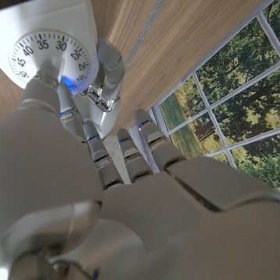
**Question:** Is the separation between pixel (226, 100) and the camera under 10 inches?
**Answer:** no

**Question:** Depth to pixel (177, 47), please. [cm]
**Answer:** 55.2 centimetres

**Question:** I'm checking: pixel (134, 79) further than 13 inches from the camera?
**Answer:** yes

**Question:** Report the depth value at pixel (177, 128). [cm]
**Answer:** 77.3 centimetres

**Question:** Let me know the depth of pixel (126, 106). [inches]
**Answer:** 31.0 inches

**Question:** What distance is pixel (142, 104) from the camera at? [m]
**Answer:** 0.823 metres

